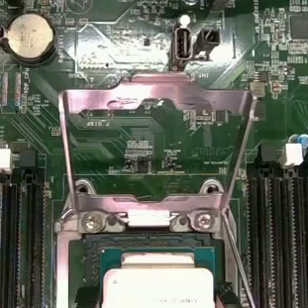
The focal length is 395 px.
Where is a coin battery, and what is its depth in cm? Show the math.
Location: (30, 35)
Edge pixels: (15, 17), (42, 62)
Size in the image = √((42 - 15)² + (62 - 17)²) = 52 px
True size ≈ 2.2 cm
Distance = focal length × true size / size in the image = 395 × 2.2 / 52 = 16.7 cm
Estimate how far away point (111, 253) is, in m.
0.15
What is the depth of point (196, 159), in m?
0.17
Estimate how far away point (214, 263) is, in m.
0.16
